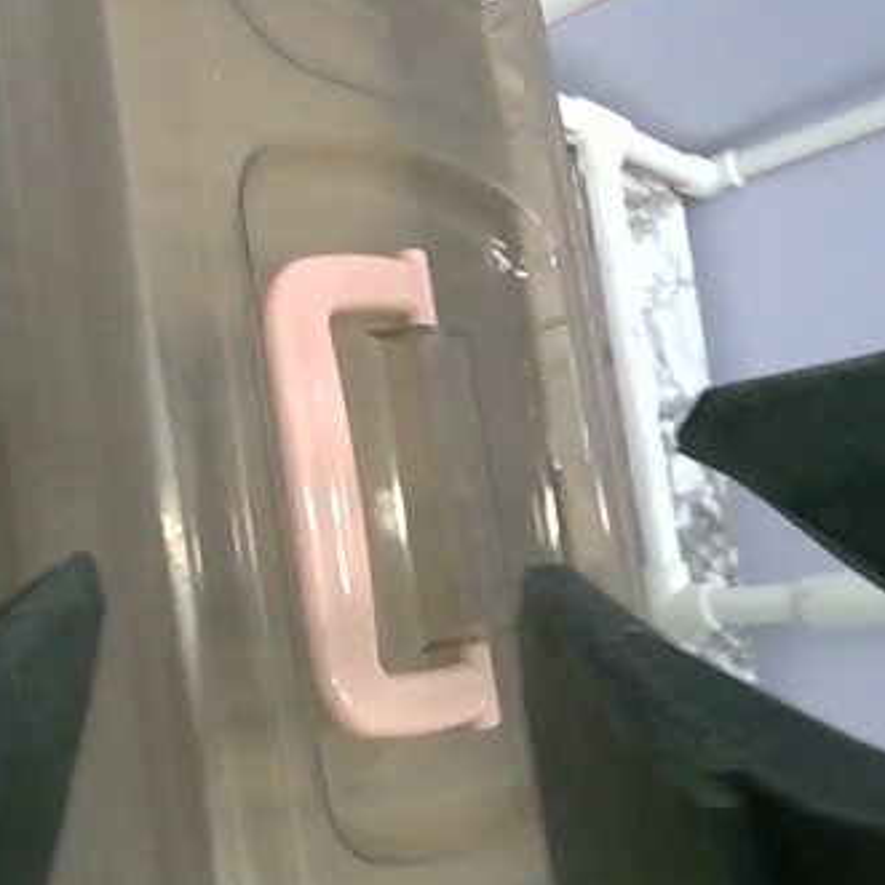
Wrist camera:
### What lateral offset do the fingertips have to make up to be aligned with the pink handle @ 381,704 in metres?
Right by 0.011 meters

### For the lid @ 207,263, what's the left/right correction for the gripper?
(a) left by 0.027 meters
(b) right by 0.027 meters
a

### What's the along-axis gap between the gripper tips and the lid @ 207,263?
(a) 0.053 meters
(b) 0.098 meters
b

